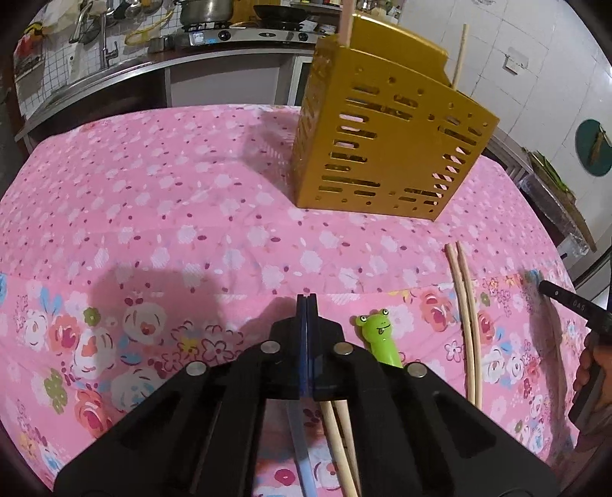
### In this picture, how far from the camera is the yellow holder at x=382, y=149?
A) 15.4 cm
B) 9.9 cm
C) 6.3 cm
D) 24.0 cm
A) 15.4 cm

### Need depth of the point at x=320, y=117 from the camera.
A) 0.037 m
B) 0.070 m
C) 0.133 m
C) 0.133 m

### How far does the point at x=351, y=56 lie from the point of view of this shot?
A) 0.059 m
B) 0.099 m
B) 0.099 m

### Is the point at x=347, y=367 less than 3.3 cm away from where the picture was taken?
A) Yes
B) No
B) No

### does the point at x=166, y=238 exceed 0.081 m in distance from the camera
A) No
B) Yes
B) Yes

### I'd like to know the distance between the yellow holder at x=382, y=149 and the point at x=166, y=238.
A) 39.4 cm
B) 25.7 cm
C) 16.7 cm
C) 16.7 cm

